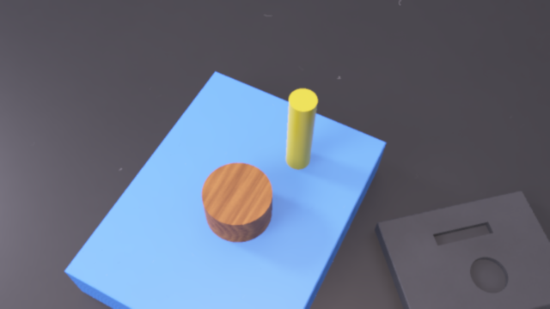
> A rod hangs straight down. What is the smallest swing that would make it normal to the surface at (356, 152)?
around 0 deg
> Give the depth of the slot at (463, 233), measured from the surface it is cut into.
around 4mm
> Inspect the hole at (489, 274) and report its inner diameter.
around 18mm
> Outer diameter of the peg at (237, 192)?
around 31mm
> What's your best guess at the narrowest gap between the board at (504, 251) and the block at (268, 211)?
around 12mm
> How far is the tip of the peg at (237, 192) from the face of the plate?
around 19mm
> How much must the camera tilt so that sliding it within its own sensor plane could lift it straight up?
around 58 deg
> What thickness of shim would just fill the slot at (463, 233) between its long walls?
around 6mm
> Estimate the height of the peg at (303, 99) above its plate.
around 47mm
